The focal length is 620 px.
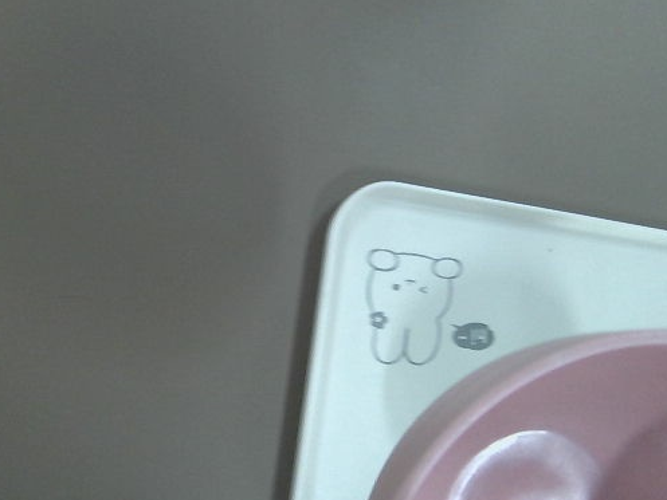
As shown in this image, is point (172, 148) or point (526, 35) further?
point (526, 35)

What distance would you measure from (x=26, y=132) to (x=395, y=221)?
0.626 ft

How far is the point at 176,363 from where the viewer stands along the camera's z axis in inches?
11.94

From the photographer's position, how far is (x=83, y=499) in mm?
286

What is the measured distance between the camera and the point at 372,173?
0.34m

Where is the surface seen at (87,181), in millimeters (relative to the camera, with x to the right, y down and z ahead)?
(-115, -32, 289)

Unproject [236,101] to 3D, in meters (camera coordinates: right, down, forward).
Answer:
(-0.049, -0.076, 0.317)

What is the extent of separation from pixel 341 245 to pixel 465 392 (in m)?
0.16

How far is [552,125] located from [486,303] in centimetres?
11.9

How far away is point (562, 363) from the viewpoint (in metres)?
0.18

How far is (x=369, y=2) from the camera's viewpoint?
1.139 ft

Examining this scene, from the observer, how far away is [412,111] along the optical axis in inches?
14.01

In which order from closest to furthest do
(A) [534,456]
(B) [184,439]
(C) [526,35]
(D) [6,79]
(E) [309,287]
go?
1. (A) [534,456]
2. (D) [6,79]
3. (B) [184,439]
4. (E) [309,287]
5. (C) [526,35]

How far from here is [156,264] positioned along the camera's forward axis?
30.1cm

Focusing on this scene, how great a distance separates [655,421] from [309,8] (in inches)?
9.95

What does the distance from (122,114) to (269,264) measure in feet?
0.34

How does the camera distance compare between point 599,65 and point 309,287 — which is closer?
point 309,287

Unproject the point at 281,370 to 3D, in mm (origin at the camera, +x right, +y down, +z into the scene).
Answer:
(-27, 63, 323)

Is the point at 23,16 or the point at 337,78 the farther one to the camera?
the point at 337,78

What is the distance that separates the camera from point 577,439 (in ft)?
0.69

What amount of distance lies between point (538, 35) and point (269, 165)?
0.633ft

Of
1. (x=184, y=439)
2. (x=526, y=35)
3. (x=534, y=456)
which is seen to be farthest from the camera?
(x=526, y=35)

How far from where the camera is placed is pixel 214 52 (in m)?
0.31
